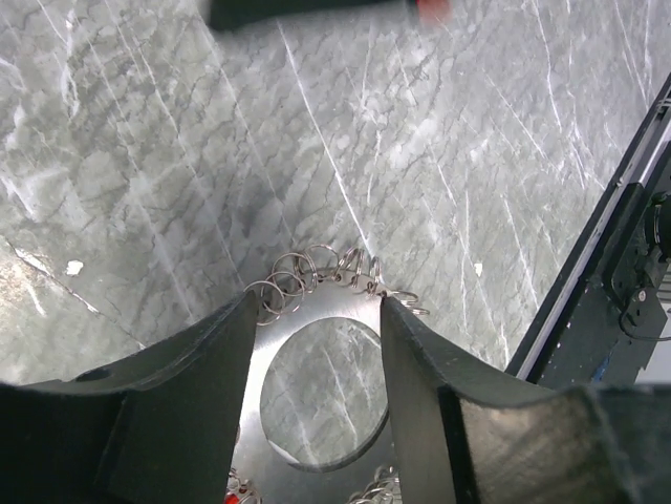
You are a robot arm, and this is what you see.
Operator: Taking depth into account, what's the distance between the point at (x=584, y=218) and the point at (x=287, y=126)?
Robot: 28.0 cm
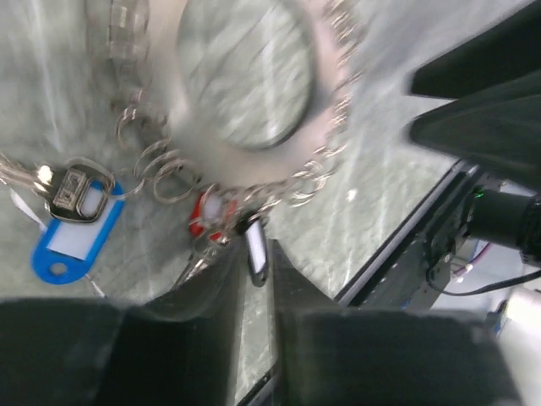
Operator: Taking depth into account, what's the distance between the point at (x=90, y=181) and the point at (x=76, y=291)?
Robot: 4.9 cm
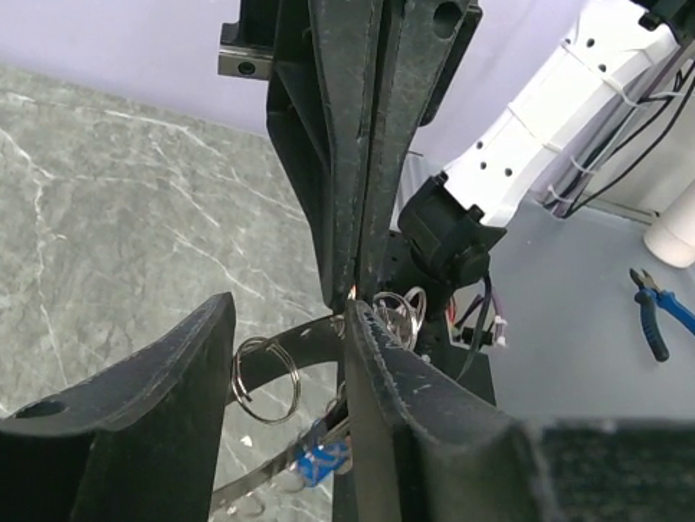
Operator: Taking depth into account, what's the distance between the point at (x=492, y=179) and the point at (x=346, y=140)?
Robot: 35.9 cm
